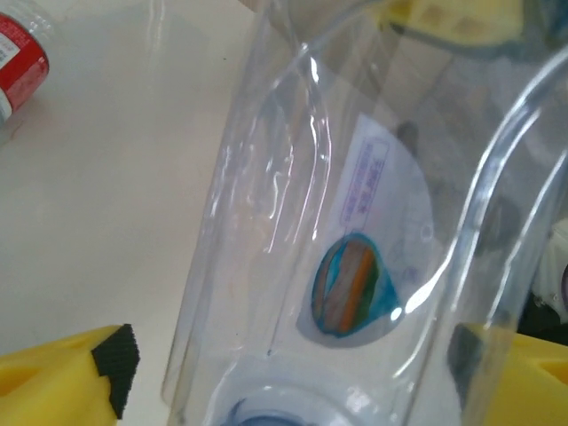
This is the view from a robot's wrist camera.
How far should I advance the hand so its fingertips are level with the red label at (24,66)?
About 8.4 in.

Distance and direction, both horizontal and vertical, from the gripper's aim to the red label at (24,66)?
Left: 7.9 in; up: 2.3 in.

